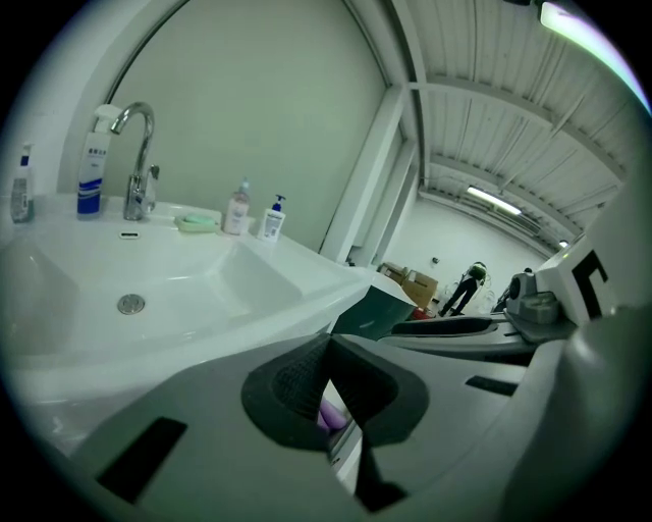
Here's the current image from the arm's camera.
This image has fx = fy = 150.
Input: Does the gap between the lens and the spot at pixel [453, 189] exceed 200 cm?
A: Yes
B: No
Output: A
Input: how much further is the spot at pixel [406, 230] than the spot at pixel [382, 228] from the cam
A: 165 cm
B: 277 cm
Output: A
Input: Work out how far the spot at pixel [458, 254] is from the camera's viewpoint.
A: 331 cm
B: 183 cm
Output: A
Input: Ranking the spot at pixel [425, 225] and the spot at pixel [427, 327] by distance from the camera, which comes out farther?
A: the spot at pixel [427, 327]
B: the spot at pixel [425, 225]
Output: B
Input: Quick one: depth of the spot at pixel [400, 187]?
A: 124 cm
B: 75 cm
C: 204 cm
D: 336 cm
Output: C
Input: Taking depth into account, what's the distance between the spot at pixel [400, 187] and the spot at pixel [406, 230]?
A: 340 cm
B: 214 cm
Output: B
